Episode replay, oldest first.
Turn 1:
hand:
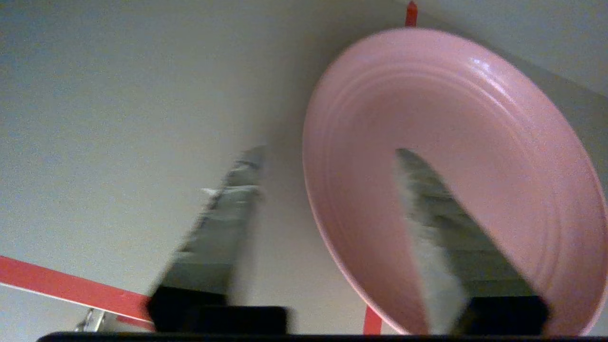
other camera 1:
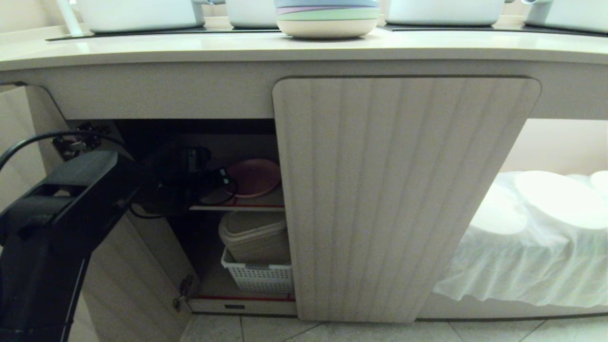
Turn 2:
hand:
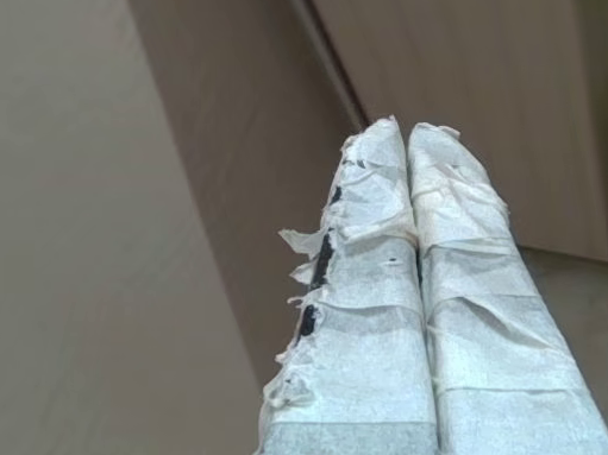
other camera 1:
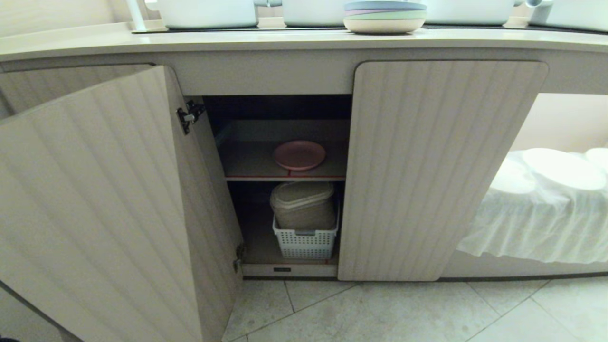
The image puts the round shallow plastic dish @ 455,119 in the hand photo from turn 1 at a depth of 21.2 cm.
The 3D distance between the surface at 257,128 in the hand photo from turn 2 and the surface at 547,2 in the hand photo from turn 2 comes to 28.5 cm.
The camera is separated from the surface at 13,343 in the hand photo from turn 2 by 53.9 cm.
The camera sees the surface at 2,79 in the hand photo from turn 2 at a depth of 48.7 cm.
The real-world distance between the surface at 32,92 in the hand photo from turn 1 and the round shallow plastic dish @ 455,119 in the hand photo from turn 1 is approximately 24.3 cm.
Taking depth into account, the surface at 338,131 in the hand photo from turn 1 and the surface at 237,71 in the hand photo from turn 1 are 6.8 cm apart.
